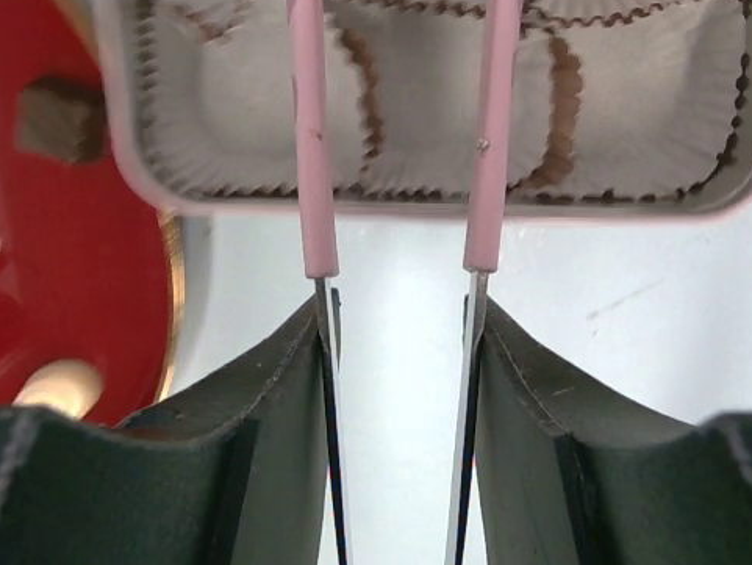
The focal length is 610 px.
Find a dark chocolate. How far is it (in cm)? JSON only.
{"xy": [60, 111], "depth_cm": 20.8}
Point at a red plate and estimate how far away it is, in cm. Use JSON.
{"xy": [35, 263], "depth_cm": 24.6}
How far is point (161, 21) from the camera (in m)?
0.183
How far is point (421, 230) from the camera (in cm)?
23.5
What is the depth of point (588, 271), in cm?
23.7
